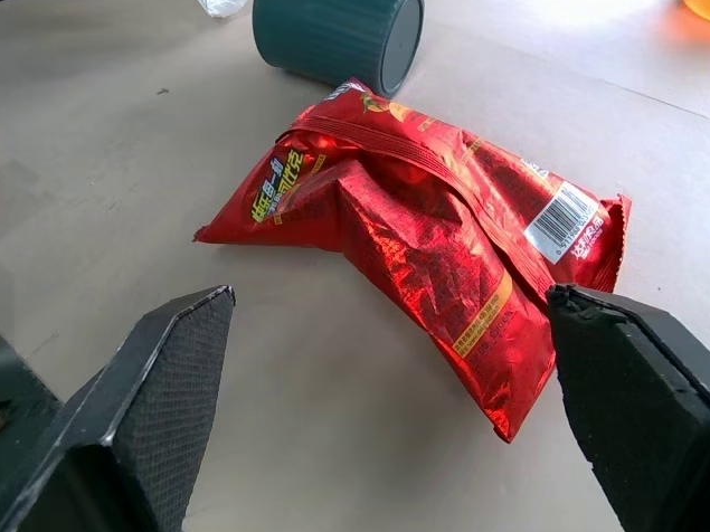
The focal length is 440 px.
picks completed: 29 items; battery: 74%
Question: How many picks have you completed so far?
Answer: I have completed 29 items so far.

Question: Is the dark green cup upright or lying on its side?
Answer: Lying on its side.

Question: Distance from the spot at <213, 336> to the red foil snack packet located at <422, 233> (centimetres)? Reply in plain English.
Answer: Taking depth into account, the red foil snack packet located at <422, 233> and the spot at <213, 336> are 8.9 cm apart.

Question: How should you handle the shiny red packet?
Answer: Grip it gently so you don't crush what's inside or burst the packet.

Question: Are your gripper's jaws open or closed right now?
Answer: They are open.

